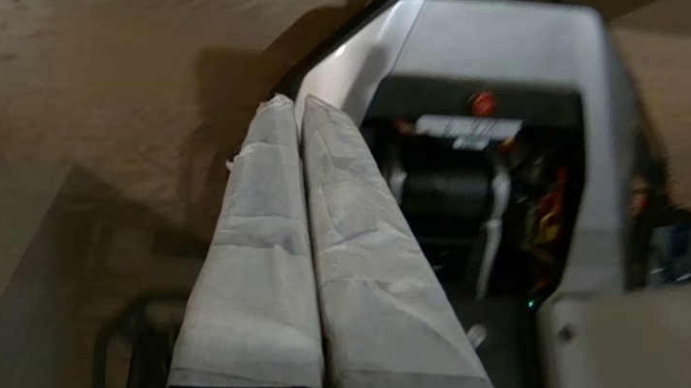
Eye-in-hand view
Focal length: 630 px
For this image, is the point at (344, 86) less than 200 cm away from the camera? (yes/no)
Yes
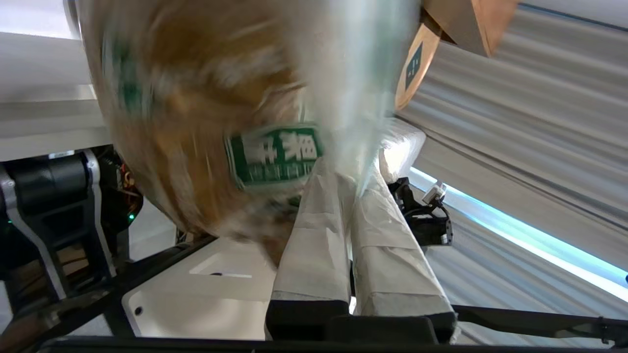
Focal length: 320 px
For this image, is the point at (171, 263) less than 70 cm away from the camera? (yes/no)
Yes
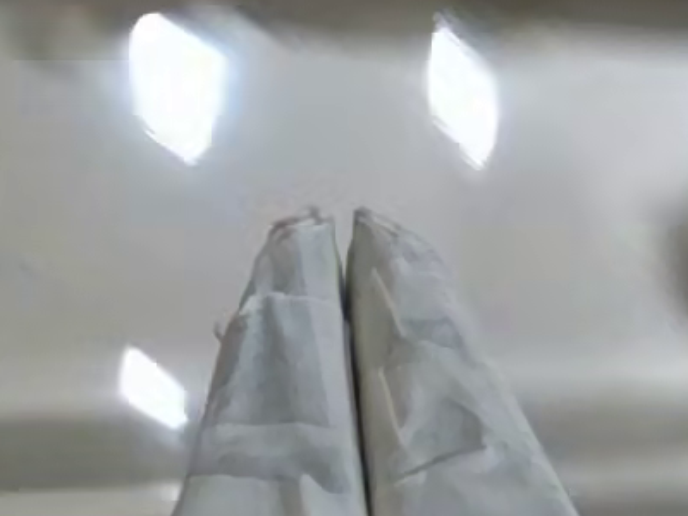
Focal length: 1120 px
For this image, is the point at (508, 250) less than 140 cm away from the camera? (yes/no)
Yes
